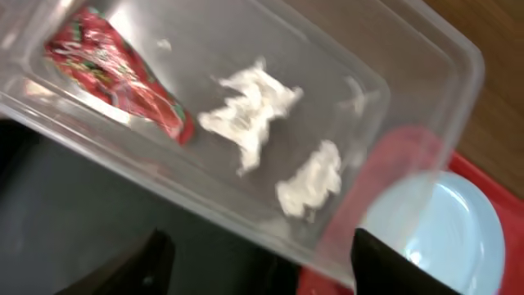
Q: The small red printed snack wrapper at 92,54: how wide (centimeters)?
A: I'd say 4.6 centimeters.
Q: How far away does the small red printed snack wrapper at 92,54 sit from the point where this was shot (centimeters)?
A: 22.1 centimeters.
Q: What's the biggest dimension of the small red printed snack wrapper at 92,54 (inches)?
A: Around 5.3 inches long.
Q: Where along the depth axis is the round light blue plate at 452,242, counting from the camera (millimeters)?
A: Around 298 millimeters.
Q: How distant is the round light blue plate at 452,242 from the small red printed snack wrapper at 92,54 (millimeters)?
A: That's roughly 411 millimeters.
